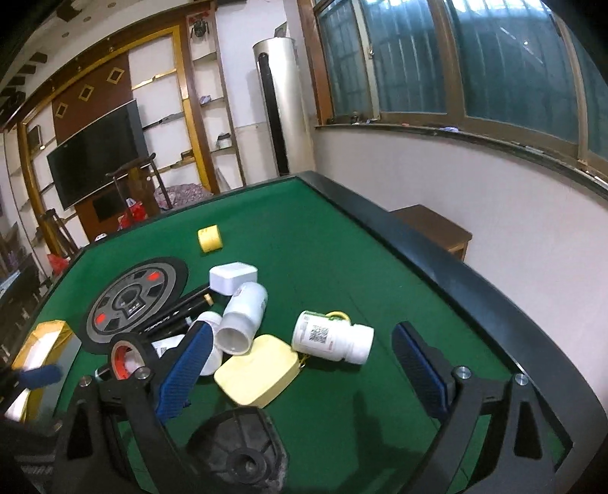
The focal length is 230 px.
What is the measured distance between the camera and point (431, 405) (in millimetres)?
62

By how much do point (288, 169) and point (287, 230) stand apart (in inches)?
65.00

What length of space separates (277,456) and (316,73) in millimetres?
2233

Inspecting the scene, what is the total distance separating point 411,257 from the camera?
0.856 feet

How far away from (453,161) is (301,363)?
1013 millimetres

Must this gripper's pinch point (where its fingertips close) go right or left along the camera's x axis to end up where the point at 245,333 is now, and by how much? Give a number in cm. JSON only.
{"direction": "left", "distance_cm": 4.5}

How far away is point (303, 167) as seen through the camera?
1.917 metres

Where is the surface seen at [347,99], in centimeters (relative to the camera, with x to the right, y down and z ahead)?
(37.9, -131.6, 163.0)

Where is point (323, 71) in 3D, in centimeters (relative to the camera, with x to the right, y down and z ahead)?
(18.2, -159.6, 155.4)

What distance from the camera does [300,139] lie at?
1791 mm

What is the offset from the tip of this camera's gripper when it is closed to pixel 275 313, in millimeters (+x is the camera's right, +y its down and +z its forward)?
(-30, 23, 106)

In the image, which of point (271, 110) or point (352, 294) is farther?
point (271, 110)

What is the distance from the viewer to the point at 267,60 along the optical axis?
136.5cm

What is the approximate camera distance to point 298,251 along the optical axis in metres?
0.332

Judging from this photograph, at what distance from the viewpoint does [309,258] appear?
0.312 metres

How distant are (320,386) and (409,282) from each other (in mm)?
150

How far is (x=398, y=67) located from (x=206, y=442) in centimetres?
169.6

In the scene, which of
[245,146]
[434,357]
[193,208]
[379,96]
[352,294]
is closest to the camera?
[434,357]

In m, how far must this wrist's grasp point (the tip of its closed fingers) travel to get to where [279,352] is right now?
0.061

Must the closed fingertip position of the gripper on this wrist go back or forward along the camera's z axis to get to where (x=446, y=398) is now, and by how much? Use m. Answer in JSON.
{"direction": "back", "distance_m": 0.074}

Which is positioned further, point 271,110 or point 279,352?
point 271,110

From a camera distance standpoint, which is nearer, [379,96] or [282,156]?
[379,96]

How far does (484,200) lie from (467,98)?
48.2 centimetres

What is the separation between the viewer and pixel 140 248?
45.4 centimetres

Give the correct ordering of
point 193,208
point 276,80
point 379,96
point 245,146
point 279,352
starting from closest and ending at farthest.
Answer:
point 279,352
point 193,208
point 379,96
point 276,80
point 245,146

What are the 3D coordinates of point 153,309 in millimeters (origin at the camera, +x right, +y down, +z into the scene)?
(-201, 72, 263)

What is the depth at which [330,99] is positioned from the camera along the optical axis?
171.0 cm
